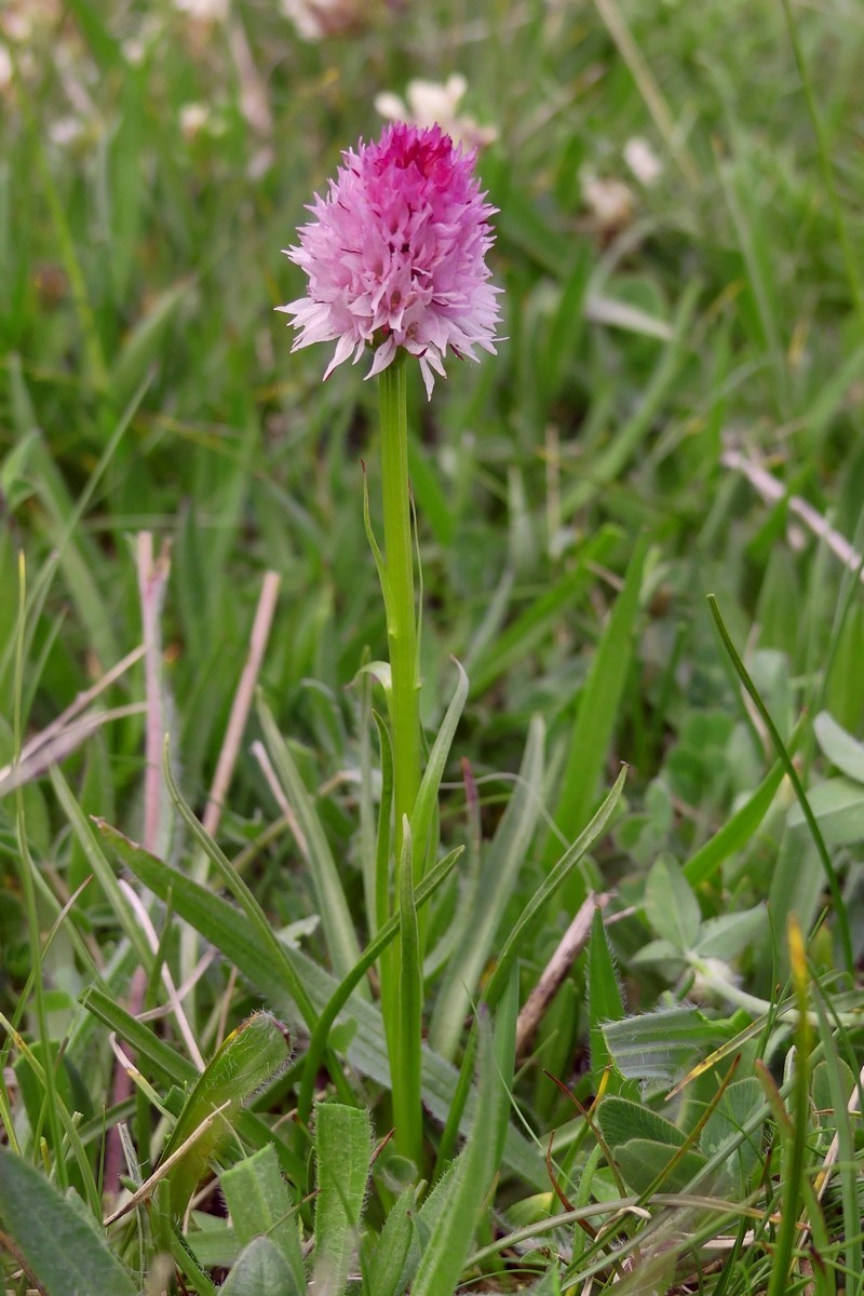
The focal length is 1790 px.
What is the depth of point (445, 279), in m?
0.208
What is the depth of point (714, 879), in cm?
28.6
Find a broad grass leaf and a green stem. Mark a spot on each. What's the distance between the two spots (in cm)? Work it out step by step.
Broad grass leaf: at (325, 986), depth ~ 25.2 cm
Green stem: at (404, 744), depth ~ 22.9 cm
Gap in the image plane ~ 3.7 cm
Depth gap = 25.2 - 22.9 = 2.3 cm
Distance = sqrt(gap in the image plane**2 + depth gap**2) = sqrt(3.7**2 + 2.3**2) = 4.4 cm
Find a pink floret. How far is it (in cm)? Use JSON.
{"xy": [400, 257], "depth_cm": 20.5}
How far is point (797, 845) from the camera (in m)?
0.269
